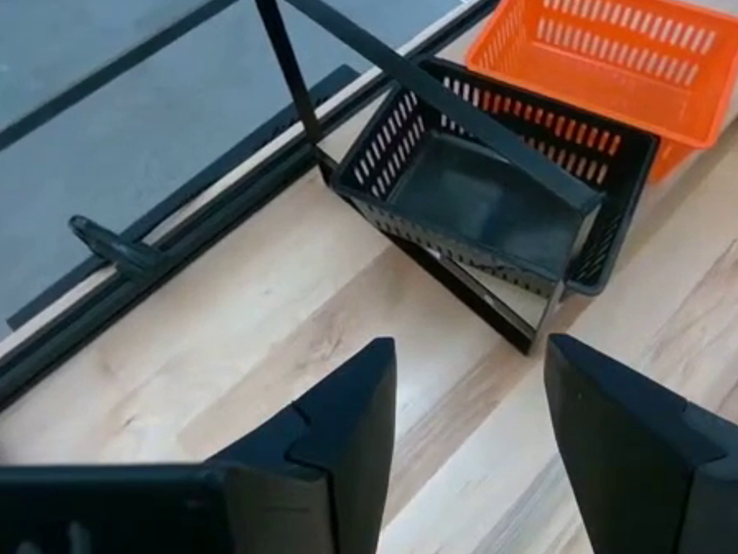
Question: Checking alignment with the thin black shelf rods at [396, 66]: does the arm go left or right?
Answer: Left, I think.

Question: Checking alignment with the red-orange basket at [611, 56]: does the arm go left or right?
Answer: Right, I think.

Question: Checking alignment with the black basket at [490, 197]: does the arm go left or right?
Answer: Right, I think.

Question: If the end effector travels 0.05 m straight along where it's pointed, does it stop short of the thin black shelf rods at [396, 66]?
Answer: yes

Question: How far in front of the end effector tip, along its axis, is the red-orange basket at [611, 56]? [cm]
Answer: It's 32.6 cm.

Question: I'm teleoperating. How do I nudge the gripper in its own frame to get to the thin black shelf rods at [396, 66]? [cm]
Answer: It's 2.0 cm to the left, 5.8 cm up and 13.5 cm forward in the gripper's frame.

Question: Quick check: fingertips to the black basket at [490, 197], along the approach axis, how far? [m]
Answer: Estimated 0.249 m.

